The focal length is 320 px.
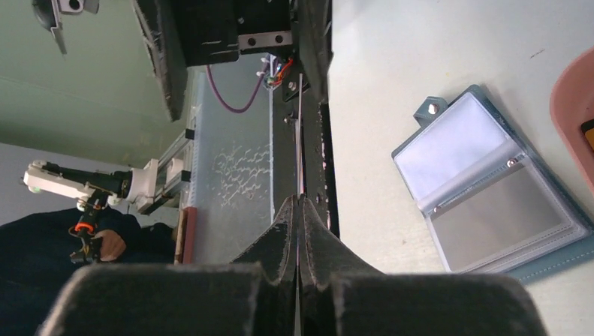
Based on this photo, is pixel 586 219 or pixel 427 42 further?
pixel 427 42

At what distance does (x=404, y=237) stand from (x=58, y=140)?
2010 mm

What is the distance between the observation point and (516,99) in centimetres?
25.8

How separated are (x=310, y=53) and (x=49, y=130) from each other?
6.500 feet

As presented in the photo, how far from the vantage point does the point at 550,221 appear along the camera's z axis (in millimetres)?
210

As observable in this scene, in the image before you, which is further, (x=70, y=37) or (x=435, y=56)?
(x=70, y=37)

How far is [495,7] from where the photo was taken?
28.7 cm

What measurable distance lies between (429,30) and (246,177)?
38.4 centimetres

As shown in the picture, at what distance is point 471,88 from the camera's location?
0.28m

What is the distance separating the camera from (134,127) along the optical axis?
1.74 meters

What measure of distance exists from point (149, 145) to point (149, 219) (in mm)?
962

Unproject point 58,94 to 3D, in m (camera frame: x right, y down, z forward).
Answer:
(-1.093, -0.339, 1.482)

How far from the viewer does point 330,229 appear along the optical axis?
401 millimetres

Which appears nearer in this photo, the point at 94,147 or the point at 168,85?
the point at 168,85

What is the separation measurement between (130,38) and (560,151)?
145.3cm

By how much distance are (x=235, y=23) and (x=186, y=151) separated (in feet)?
2.46

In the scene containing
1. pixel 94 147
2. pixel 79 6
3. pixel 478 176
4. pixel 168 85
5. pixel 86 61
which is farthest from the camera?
pixel 94 147

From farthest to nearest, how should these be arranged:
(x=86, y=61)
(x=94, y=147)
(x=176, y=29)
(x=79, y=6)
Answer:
(x=94, y=147) > (x=86, y=61) > (x=79, y=6) > (x=176, y=29)

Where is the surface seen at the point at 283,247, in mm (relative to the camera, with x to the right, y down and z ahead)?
(-4, 22, 89)

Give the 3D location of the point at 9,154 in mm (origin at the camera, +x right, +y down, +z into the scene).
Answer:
(-1507, -73, 1701)

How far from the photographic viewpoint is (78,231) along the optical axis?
0.92 meters

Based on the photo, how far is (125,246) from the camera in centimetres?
93.5

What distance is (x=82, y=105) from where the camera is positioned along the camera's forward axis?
155.9 centimetres
